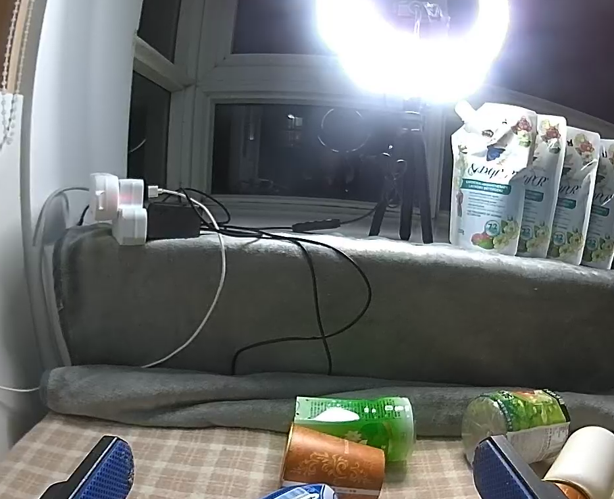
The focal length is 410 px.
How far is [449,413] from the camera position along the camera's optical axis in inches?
15.55

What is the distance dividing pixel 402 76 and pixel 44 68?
463 mm

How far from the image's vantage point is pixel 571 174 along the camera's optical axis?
529mm

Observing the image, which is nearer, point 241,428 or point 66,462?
point 66,462

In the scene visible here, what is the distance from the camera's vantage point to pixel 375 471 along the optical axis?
282 mm

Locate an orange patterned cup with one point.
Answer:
(335, 467)

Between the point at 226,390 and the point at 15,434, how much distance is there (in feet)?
0.943

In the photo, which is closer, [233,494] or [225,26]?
[233,494]

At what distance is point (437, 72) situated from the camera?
48.0 cm

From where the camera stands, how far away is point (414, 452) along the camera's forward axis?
1.223ft

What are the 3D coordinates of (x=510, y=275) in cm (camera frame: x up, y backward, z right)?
(-2.2, -42.0, 23.0)

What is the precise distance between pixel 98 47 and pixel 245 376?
562 millimetres

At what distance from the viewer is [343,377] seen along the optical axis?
431 mm

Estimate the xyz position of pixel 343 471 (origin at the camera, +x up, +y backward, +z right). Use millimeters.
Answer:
(-169, -278, 29)

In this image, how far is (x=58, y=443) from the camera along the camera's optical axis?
0.331 m

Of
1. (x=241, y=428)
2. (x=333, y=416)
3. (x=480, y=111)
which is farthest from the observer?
(x=480, y=111)

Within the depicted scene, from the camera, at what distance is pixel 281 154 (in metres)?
1.188

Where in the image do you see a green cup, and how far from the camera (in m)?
(358, 420), 0.344 m

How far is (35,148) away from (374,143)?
3.077 feet
